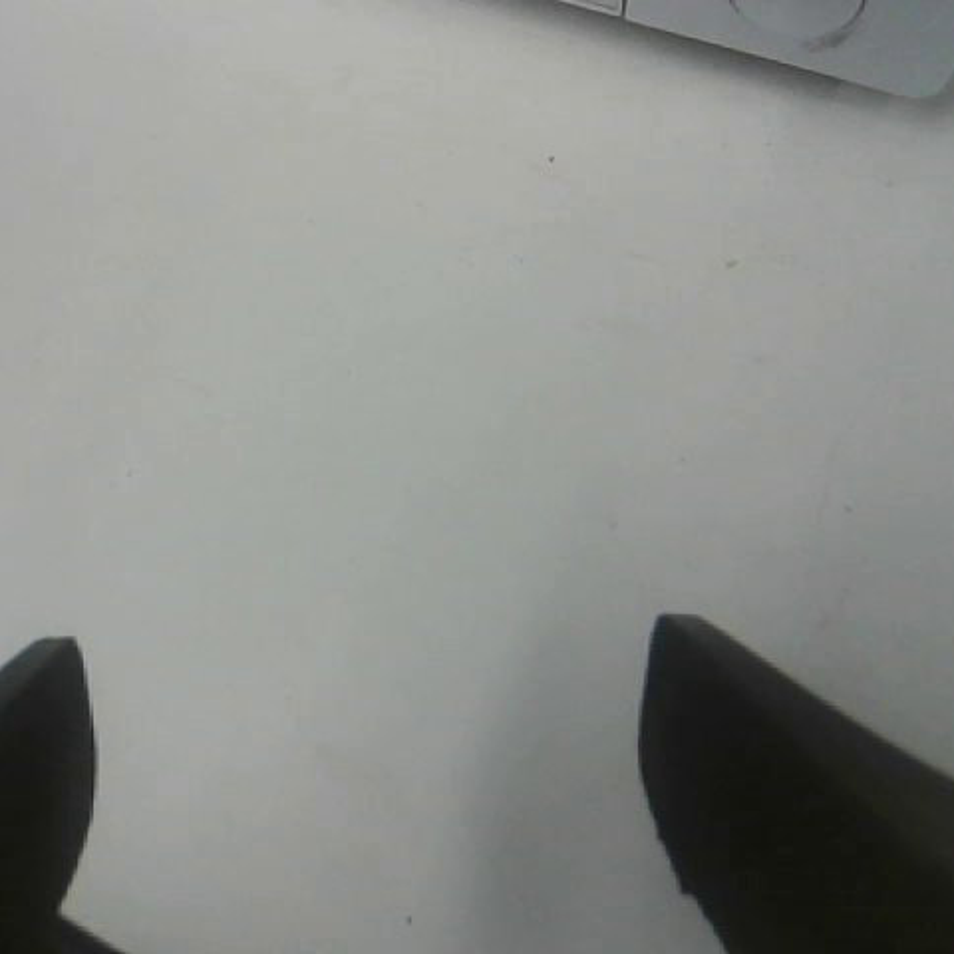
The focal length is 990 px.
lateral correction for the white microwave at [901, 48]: right: 14.7 cm
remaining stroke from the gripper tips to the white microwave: 17.5 cm
